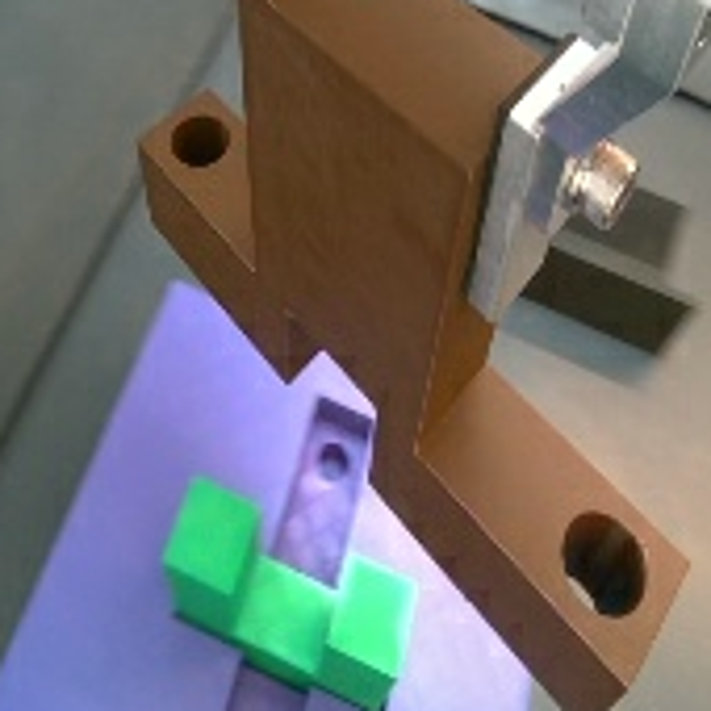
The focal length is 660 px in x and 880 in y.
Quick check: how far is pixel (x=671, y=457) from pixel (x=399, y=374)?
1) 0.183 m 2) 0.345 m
2)
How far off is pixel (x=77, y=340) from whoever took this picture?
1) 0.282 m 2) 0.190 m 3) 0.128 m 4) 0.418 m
4)
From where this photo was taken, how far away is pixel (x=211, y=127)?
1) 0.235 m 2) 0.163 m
1)
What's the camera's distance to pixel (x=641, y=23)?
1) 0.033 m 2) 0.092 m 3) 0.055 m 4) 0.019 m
2)
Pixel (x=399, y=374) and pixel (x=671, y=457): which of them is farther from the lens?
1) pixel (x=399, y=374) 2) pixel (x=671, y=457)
2)
